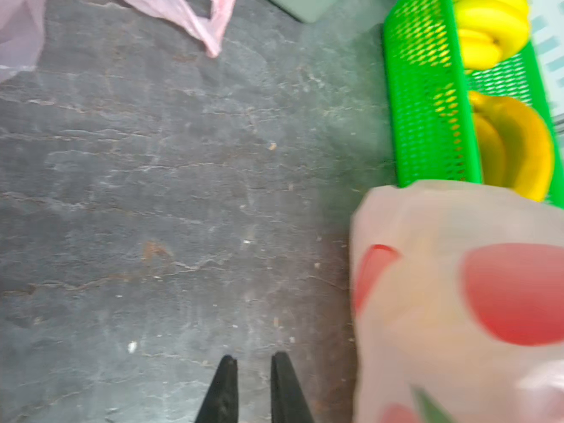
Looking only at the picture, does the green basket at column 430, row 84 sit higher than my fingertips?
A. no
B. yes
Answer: B. yes
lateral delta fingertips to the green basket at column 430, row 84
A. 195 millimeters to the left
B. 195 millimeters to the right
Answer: B. 195 millimeters to the right
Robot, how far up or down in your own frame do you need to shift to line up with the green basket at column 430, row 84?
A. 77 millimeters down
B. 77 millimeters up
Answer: B. 77 millimeters up
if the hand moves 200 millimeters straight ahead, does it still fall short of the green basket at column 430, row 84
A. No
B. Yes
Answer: B. Yes
